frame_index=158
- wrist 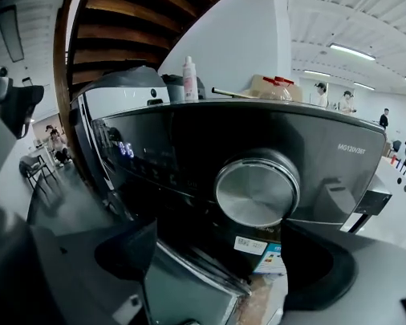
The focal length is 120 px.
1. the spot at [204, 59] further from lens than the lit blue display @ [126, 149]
yes
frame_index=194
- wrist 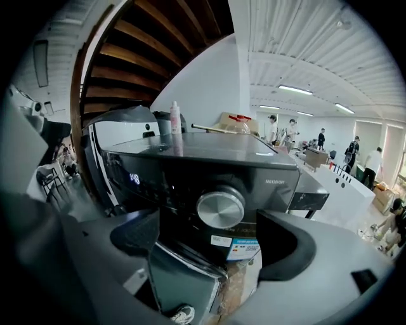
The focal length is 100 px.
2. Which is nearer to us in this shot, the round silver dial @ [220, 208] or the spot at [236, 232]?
the round silver dial @ [220, 208]
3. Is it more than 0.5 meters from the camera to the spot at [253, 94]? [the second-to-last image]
yes
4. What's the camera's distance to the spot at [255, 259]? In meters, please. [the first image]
0.136 meters
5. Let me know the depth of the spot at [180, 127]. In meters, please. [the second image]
0.620 meters
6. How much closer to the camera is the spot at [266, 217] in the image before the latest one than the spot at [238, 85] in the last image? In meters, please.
1.102 meters
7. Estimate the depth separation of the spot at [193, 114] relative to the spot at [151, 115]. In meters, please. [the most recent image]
0.780 meters
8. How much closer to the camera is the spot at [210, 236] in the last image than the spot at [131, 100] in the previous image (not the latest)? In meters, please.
0.392 meters
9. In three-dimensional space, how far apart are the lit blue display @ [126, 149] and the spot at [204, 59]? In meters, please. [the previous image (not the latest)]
1.686 meters
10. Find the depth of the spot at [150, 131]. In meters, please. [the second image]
0.701 meters
